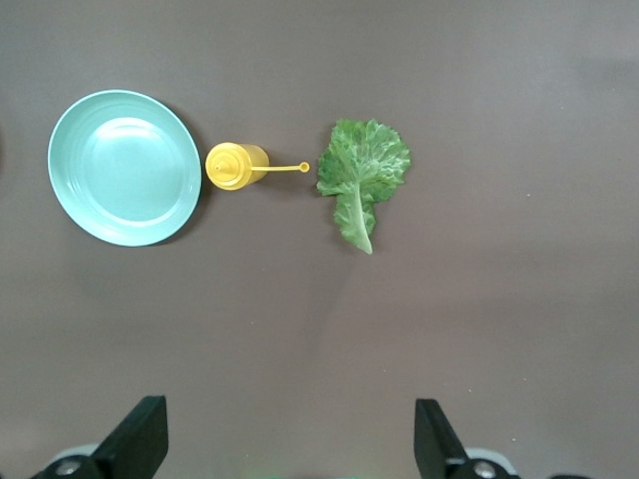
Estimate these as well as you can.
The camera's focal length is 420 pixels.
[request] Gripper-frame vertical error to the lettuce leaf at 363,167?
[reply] up 5.0 inches
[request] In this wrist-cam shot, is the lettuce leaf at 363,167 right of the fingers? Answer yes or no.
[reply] yes
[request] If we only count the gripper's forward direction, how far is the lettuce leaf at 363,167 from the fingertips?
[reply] approximately 15.7 inches
